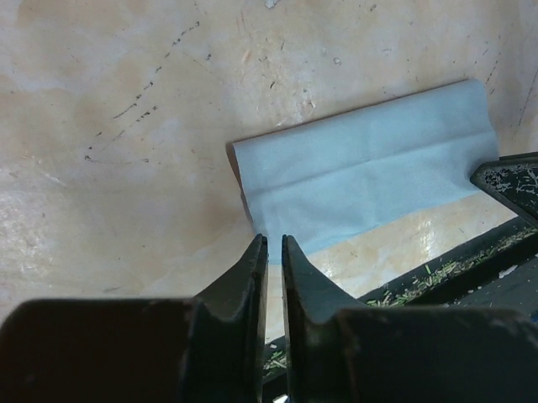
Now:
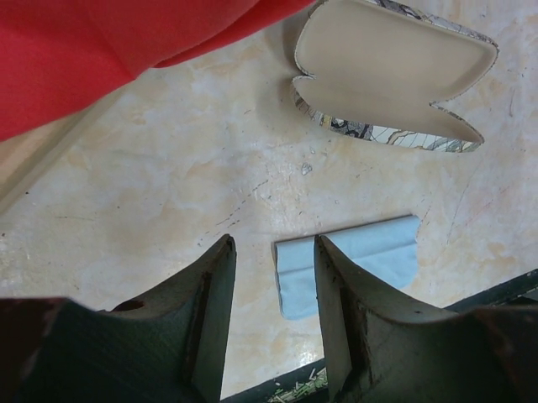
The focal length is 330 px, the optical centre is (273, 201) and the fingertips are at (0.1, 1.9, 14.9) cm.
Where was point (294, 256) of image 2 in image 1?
[269, 164]
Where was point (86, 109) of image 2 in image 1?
out of view
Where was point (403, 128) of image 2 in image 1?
out of view
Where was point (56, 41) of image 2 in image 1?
out of view
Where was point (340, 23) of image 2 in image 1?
out of view
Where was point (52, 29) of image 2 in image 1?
out of view
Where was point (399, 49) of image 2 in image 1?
out of view
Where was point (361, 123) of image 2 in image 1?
out of view
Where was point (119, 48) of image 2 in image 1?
out of view
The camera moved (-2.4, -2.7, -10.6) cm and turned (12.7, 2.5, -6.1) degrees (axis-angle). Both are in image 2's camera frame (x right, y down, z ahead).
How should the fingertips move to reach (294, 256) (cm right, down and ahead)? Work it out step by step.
Same point in image 1: (269, 164)
Lens distortion: small
Corrected for the turn = (269, 164) rotated by (-12.7, -2.5, 6.1) degrees = (255, 236)
Shift in x = 255 - 294 = -39 px
Pixels from centre = 255 - 273 = -18 px
Depth = (focal length × move right - pixels from centre × move ahead) / shift = (330 × (-2.4) - (-18) × (-10.6)) / (-39) = (-792 - 190.8) / (-39) = -982.8 / (-39) = 25.2 cm
Right of the camera = (x - centre x) × depth / focal length = (294 - 273) × 25.2 / 330 = 1.6 cm
Down from the camera = (y - centre y) × depth / focal length = (256 - 201) × 25.2 / 330 = 4.2 cm
From the fingertips = (right, down, depth) - fingertips = (1.6, 4.2, 25.2) - (0.1, 1.9, 14.9) = (1.5, 2.3, 10.3) cm
Between the fingers? no
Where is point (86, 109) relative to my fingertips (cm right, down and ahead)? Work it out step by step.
Same point in image 1: out of view, so can't triangulate
Depth ≈ 15.9 cm
Right of the camera = (x - centre x) × depth / focal length = (86 - 273) × 15.9 / 330 = -9.0 cm
Down from the camera = (y - centre y) × depth / focal length = (109 - 201) × 15.9 / 330 = -4.4 cm
From the fingertips = (right, down, depth) - fingertips = (-9.0, -4.4, 15.9) - (0.1, 1.9, 14.9) = (-9.1, -6.3, 1.0) cm
Between the fingers? no
